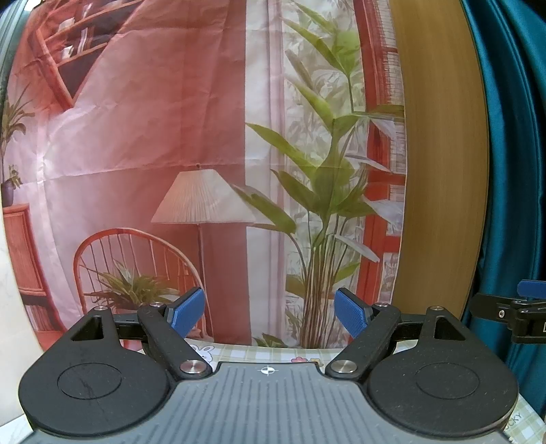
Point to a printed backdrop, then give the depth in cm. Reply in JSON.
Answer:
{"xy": [143, 136], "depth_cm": 50.5}

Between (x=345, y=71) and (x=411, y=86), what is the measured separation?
18.0 cm

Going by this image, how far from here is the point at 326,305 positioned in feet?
2.038

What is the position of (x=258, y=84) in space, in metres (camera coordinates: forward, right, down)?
(0.483, -0.018, -0.312)

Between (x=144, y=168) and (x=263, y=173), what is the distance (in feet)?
0.892

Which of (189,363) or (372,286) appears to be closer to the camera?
(189,363)

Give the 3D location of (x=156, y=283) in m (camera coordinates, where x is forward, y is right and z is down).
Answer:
(0.612, -0.286, 0.137)

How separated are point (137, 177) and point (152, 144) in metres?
0.083

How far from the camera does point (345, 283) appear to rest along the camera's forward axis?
600mm

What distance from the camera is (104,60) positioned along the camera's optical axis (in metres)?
0.447

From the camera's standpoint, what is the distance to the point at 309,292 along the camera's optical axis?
612mm

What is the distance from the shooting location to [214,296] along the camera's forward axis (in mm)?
626

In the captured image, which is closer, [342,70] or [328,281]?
[342,70]

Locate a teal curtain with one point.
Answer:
(512, 136)

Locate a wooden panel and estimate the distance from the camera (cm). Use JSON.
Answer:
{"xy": [440, 153], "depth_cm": 51.6}

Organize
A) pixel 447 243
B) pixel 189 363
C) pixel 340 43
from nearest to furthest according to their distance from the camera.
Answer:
pixel 189 363
pixel 340 43
pixel 447 243

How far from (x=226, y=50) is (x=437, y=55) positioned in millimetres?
555

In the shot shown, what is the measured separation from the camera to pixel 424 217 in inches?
21.69

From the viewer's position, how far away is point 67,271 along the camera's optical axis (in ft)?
1.928

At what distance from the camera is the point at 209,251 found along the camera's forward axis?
1.921 feet
